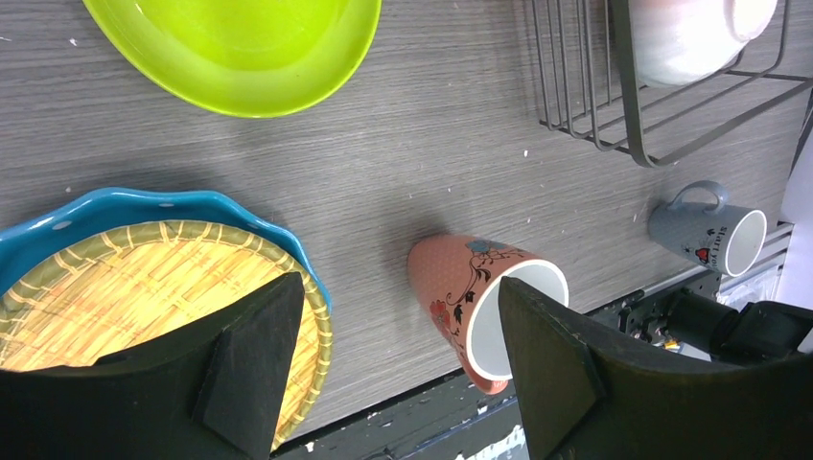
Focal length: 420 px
Relative to where the hand is now, is the white bowl at [692, 34] left or right? Tell me briefly.
The answer is right.
Determine whether the pink mug at [458, 265] is within 0.06 m of the end-effector fingertips. (Y/N)
N
How far away does the white bowl at [692, 34] sit from the point where this was shot? Tell me briefly.
Roughly 0.304 m.
Can you tell me the distance from the gripper's fingers to the lime-green plate at [252, 57]? Tell me briefly.
I'd put it at 0.165 m.
how far is the blue plate at [111, 208] in front of gripper along the direction its pointing
Tell me briefly.
It's 0.060 m.
Identify whether the blue plate at [111, 208] is left or right of the gripper in the image. Tell me briefly.
left
